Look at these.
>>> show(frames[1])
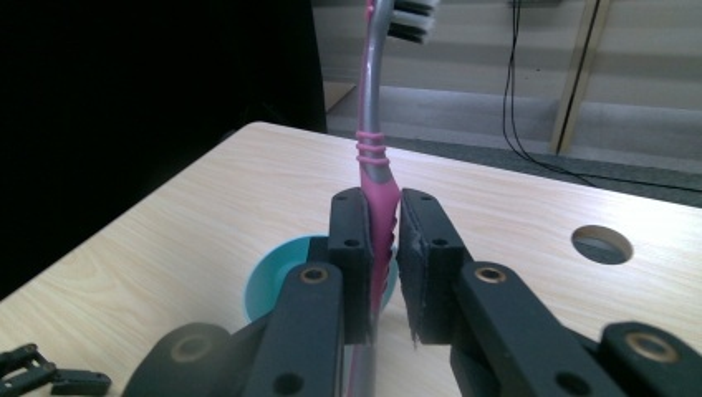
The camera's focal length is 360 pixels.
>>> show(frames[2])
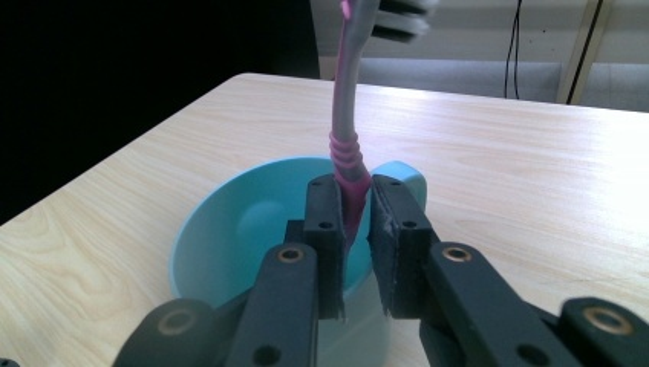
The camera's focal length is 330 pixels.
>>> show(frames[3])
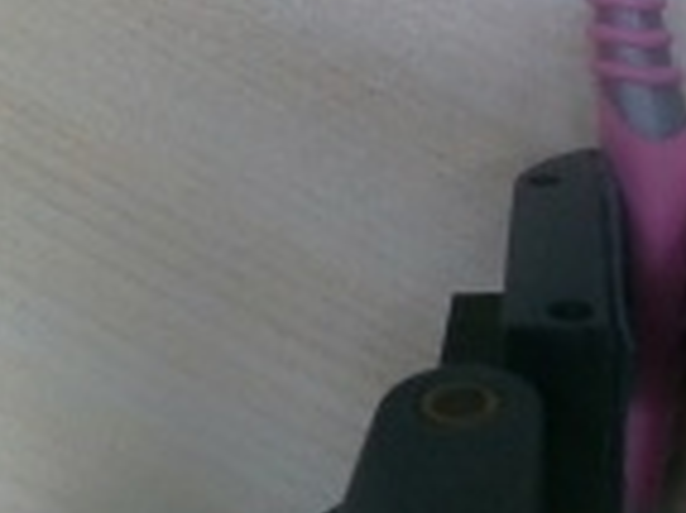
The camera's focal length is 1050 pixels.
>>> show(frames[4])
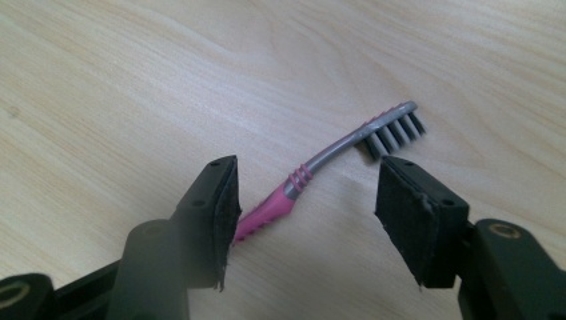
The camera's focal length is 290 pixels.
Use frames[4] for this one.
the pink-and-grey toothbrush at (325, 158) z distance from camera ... 12.6 cm.
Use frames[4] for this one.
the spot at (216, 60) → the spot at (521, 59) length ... 15.0 cm.
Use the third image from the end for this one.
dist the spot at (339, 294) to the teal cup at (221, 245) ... 9.2 cm.
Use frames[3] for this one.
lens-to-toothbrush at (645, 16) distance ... 9.6 cm.
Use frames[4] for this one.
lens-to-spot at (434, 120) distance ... 13.7 cm.
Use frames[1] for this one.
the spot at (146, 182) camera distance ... 115.3 cm.
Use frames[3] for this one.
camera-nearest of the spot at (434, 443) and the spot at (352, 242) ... The spot at (434, 443).
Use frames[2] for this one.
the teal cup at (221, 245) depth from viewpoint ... 15.6 cm.
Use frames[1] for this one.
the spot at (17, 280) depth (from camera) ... 91.4 cm.
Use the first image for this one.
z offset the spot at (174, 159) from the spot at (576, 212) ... 84.9 cm.
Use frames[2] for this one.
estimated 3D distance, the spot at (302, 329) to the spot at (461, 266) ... 3.5 cm.
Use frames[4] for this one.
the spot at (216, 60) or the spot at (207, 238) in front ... The spot at (207, 238).
